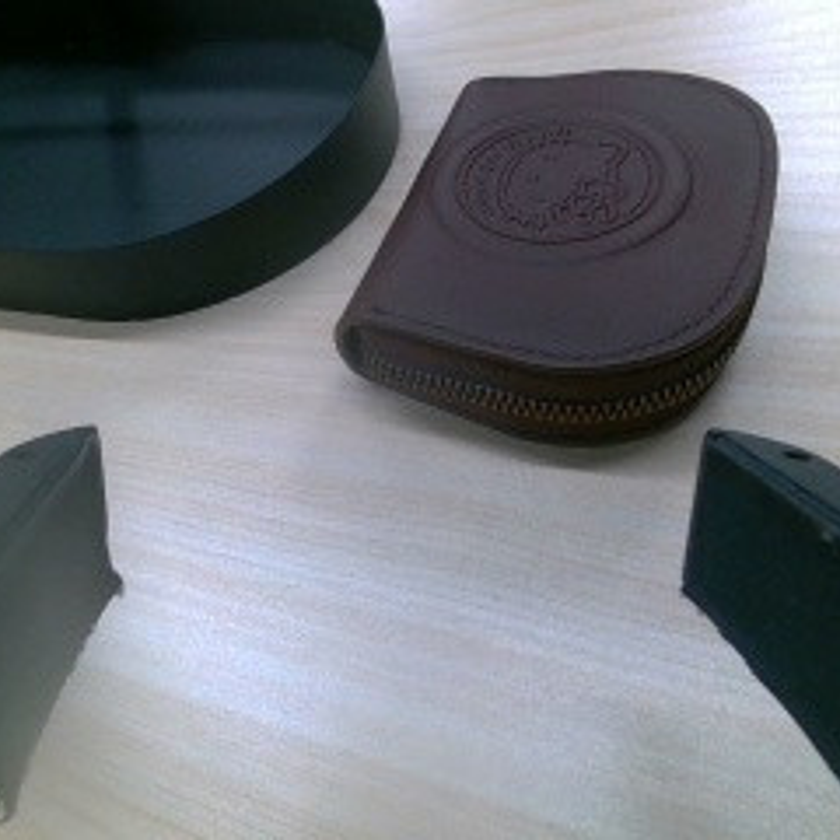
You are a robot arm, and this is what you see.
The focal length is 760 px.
Question: Would the brown zip pouch seen at (x=547, y=313) make it through a 10 cm-wide passage?
Answer: yep

Question: i need the depth for the black oval tray seen at (x=78, y=159)
In cm, please.
Answer: 29.0

Question: Estimate how far from the lens the brown zip pouch seen at (x=547, y=313) is. In cm, please.
Answer: 16.1

